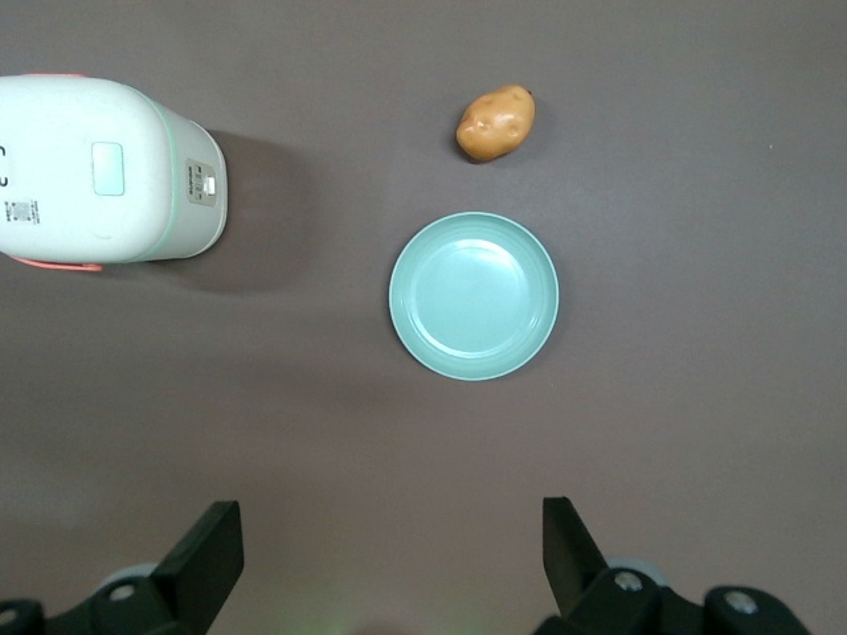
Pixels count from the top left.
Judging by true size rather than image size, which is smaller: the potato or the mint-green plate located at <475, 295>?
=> The potato.
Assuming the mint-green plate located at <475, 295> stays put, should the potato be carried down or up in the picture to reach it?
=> Down.
